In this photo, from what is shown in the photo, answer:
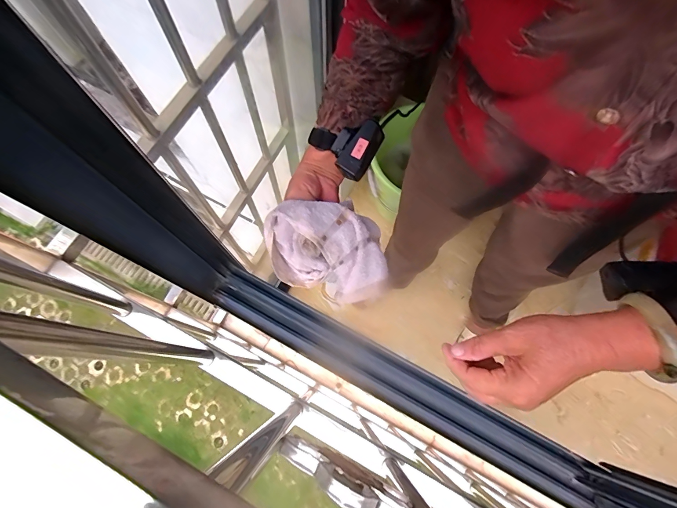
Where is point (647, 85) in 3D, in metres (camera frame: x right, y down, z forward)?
(0.168, -0.092, 0.189)

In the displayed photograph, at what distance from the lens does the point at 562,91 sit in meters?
0.226

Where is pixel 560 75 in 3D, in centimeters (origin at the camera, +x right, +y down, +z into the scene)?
(13.9, -11.2, 21.9)

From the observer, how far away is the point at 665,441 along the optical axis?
1.076 m

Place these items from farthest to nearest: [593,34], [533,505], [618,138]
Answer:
[533,505]
[618,138]
[593,34]

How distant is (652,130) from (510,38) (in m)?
0.106

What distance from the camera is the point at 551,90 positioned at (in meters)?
0.231

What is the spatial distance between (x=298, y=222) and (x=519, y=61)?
9.04 inches

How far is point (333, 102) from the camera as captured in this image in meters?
0.423

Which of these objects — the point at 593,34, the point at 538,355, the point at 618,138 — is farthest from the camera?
the point at 538,355

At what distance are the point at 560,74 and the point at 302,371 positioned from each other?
3.479ft

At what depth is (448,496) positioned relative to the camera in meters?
0.408

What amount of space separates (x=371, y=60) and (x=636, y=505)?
648mm

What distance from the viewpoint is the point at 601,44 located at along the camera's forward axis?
19.1cm

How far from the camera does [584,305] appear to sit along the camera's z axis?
115.2 centimetres

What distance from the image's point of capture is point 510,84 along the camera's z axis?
0.825ft

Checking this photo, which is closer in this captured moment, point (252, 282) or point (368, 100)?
point (368, 100)

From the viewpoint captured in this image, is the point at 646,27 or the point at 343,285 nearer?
the point at 646,27

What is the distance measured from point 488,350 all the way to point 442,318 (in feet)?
2.997

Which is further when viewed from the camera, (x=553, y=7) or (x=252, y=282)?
(x=252, y=282)

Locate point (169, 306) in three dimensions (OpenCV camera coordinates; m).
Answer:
(-0.386, 0.120, 0.793)

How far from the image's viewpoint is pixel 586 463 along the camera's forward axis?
0.541 meters

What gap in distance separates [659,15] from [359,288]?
0.303 metres
